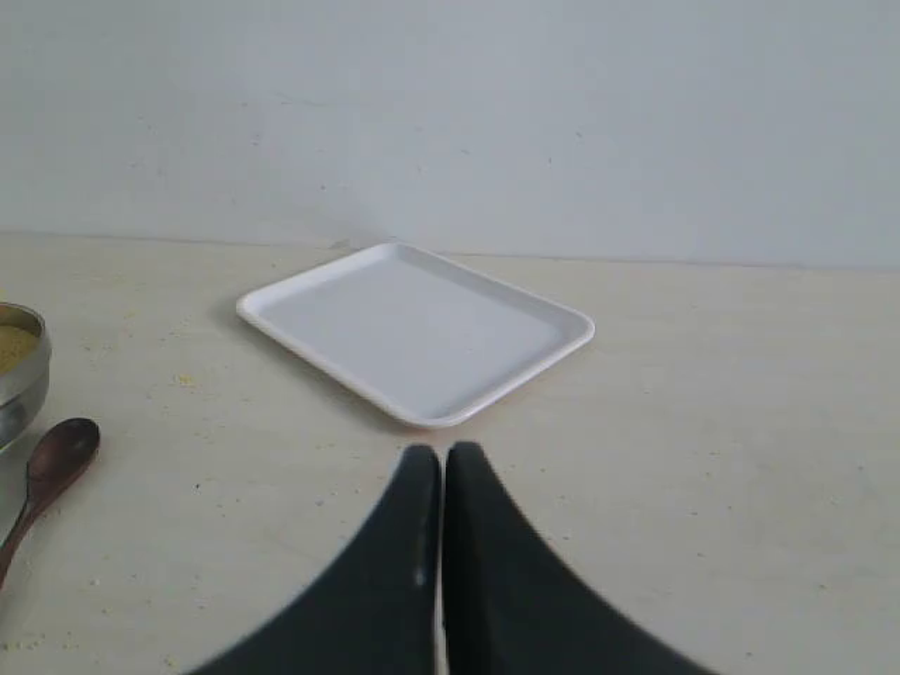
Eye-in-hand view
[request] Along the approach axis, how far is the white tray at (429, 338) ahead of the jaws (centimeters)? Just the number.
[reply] 40.8
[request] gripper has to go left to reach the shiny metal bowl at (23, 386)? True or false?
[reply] true
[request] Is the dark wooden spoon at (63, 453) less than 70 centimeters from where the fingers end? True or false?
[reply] true
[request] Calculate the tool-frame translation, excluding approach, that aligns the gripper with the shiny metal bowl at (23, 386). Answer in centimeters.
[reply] left: 25.2; down: 12.0
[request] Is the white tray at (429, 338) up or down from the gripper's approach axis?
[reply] down
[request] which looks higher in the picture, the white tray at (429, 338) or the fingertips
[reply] the white tray at (429, 338)
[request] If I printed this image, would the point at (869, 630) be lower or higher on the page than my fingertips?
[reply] lower
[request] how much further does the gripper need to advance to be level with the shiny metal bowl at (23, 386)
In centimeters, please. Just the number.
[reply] 28.0
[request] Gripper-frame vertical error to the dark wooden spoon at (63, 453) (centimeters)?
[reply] down: 15.8
